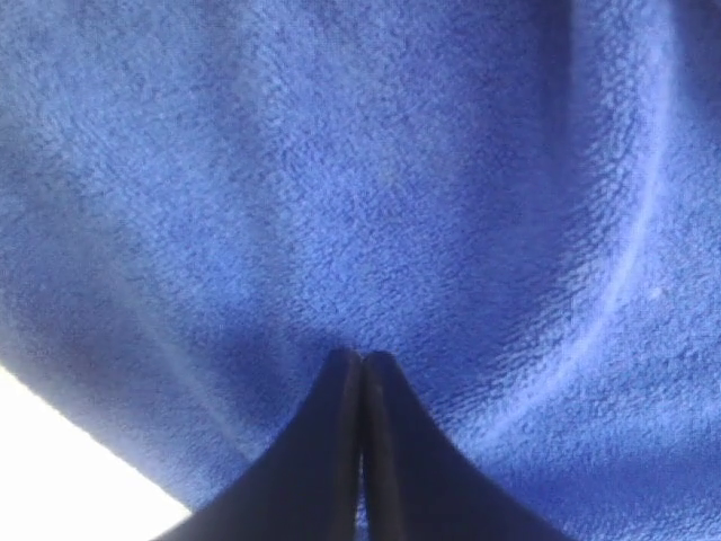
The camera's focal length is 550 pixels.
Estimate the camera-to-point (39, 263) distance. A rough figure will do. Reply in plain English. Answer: It's 12 cm away.
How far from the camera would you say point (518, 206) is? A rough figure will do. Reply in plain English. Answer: 11 cm.
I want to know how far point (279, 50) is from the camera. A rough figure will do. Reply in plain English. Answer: Point (279, 50) sits about 10 cm away.
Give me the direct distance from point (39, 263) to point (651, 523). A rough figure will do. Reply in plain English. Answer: Somewhere around 15 cm.
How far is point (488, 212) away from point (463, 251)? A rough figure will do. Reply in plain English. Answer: It comes to 1 cm.
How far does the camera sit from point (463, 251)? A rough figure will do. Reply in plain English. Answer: Its depth is about 12 cm.
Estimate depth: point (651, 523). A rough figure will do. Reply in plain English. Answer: 14 cm or so.
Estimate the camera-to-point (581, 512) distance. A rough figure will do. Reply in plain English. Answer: About 14 cm from the camera.
